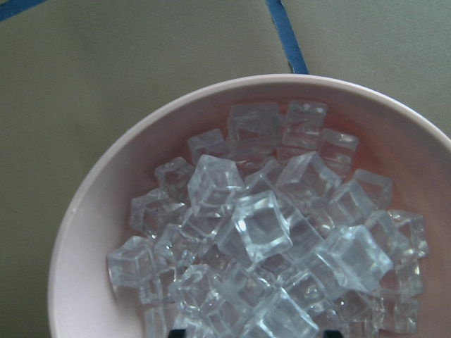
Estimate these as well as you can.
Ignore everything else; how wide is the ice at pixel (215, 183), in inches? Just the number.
1

